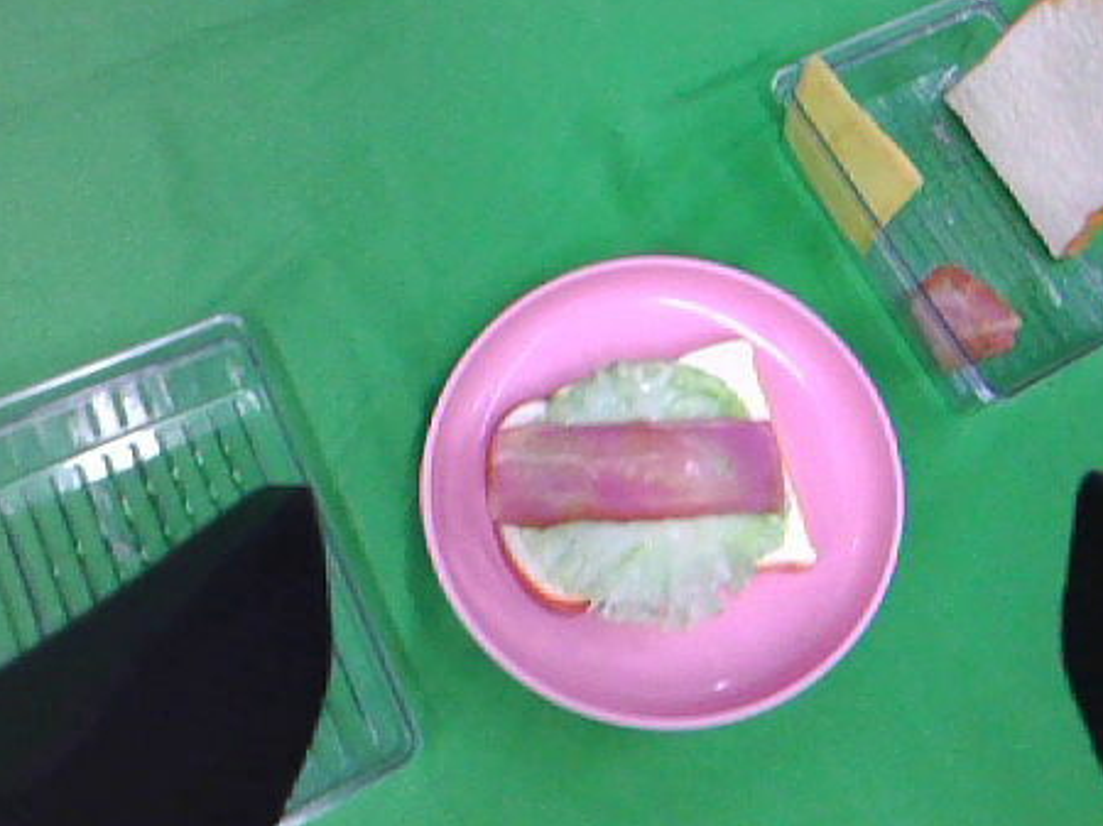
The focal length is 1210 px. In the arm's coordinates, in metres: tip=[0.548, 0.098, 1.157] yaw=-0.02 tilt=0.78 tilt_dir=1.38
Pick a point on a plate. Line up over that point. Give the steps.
Plate: pixel (712, 672)
Spot straight below the gripper: (500, 711)
Gap right in the picture: about 0.087 m
Gap up in the picture: about 0.015 m
Picture right, in the arm's axes = (cos(yaw), sin(yaw)) = (cos(-0.02), sin(-0.02)) = (1.000, -0.020)
Picture up, in the arm's axes = (-sin(yaw), cos(yaw)) = (0.020, 1.000)
Move = gap right * picture right + gap up * picture up = 0.087 * (1.000, -0.020) + 0.015 * (0.020, 1.000) = (0.087, 0.013) m
Goal = tip + move = (0.548, 0.098) + (0.087, 0.013) = (0.635, 0.111) m
Length of the move = sqrt(0.087^2 + 0.013^2) = 0.088 m
Already lined up (within 0.02 m)? 0.088 >= 0.02, so no
